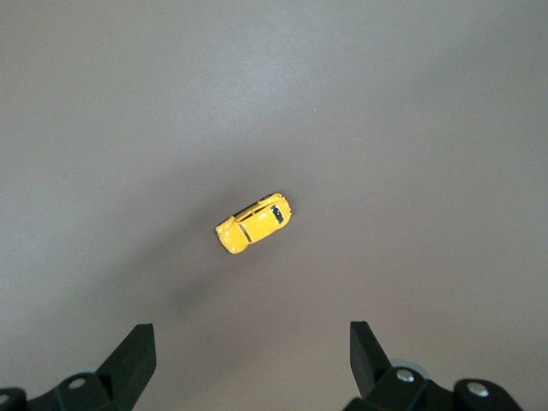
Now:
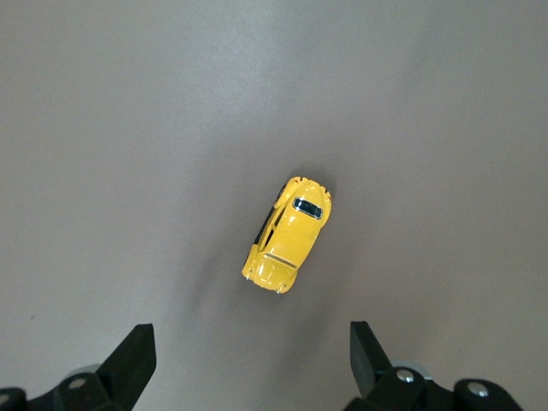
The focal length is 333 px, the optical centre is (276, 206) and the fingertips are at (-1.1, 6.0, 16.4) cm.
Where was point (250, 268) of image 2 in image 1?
[223, 228]
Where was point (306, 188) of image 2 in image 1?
[281, 203]
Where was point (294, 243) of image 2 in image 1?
[257, 228]
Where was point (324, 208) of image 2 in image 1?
[284, 219]
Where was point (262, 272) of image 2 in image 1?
[228, 235]
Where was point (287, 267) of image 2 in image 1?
[245, 239]
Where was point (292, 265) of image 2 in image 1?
[249, 239]
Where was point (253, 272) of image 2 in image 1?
[223, 231]
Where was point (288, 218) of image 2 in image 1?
[262, 214]
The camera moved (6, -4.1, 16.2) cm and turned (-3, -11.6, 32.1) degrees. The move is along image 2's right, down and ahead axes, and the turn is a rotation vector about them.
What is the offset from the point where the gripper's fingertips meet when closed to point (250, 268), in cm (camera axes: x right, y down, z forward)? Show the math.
Match in image 1: (223, 228)
Lens distortion: small
Without the rotation = (223, 228) rotated by (3, 11.6, -32.1) degrees = (302, 217)
Shift in x = 302 − 250 = 52 px
Pixels from centre = 302 − 276 = 26 px
Depth = (focal length × move right − pixels from centre × move ahead) / shift = (333 × 6 − 26 × 16.2) / 52 = (1998 − 421.2) / 52 = 1576.8 / 52 = 30.3 cm
Right of the camera = (x − centre x) × depth / focal length = (250 − 276) × 30.3 / 333 = -2.4 cm
Down from the camera = (y − centre y) × depth / focal length = (268 − 206) × 30.3 / 333 = 5.6 cm
Offset = (right, down, depth) − fingertips = (-2.4, 5.6, 30.3) − (-1.1, 6.0, 16.4) = (-1.3, -0.4, 13.9) cm
Between the fingers? no
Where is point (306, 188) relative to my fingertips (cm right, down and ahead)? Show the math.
Match in image 1: (281, 203)
Lens distortion: small
Without the rotation = (281, 203) rotated by (3, 11.6, -32.1) degrees = (339, 165)
Shift in x = 339 − 306 = 33 px
Pixels from centre = 339 − 276 = 63 px
Depth = (focal length × move right − pixels from centre × move ahead) / shift = (333 × 6 − 63 × 16.2) / 33 = (1998 − 1020.6) / 33 = 977.4 / 33 = 29.6 cm
Right of the camera = (x − centre x) × depth / focal length = (306 − 276) × 29.6 / 333 = 2.7 cm
Down from the camera = (y − centre y) × depth / focal length = (188 − 206) × 29.6 / 333 = -1.6 cm
Offset = (right, down, depth) − fingertips = (2.7, -1.6, 29.6) − (-1.1, 6.0, 16.4) = (3.8, -7.6, 13.2) cm
Between the fingers? no
